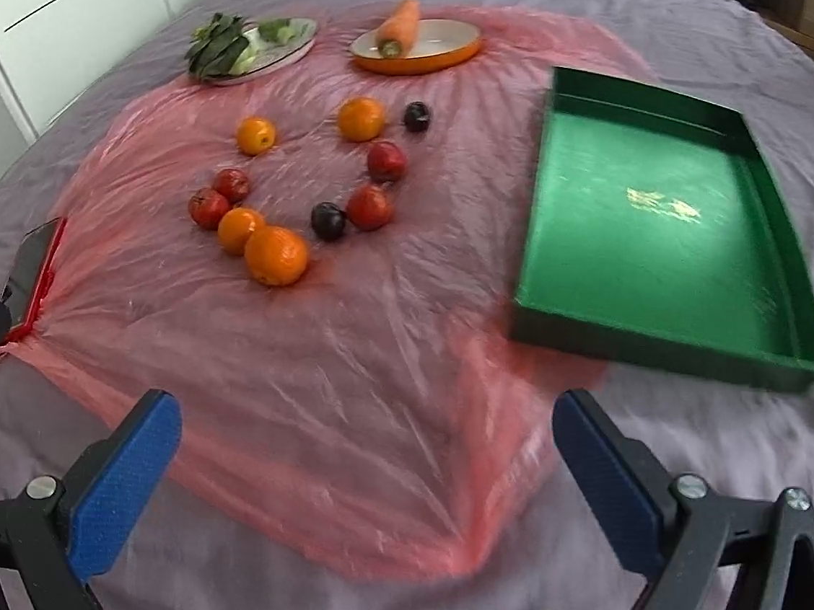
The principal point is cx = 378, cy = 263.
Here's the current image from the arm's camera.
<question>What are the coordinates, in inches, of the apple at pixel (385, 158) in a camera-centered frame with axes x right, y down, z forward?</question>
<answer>(0.6, -3.3, 13.5)</answer>
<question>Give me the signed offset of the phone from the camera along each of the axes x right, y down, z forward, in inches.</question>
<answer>(-13.7, 0.5, 14.6)</answer>
